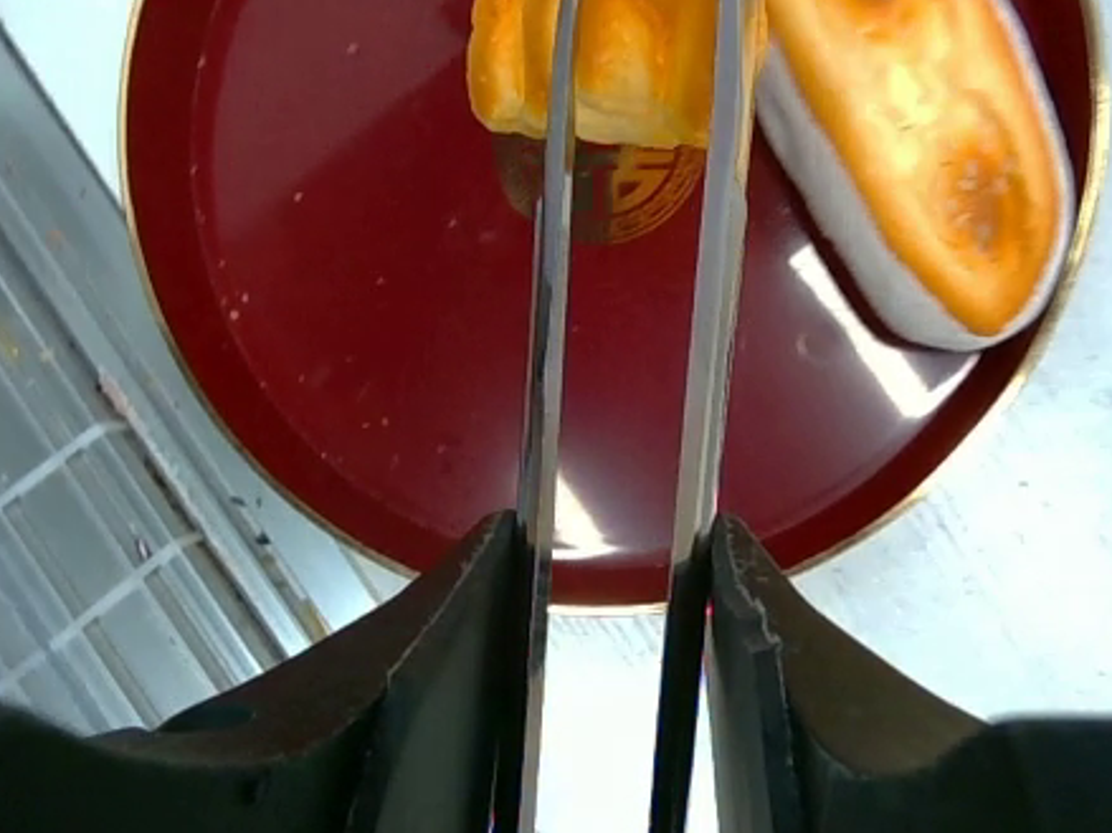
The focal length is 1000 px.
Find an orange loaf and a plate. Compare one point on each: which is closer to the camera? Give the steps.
Orange loaf: at (903, 110), depth: about 26.8 cm
Plate: at (330, 221), depth: about 33.1 cm
Compare the depths: 26.8 < 33.1
Closer to the camera: orange loaf
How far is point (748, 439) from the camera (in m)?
0.319
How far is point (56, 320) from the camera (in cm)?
35.4
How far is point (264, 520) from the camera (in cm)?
35.4
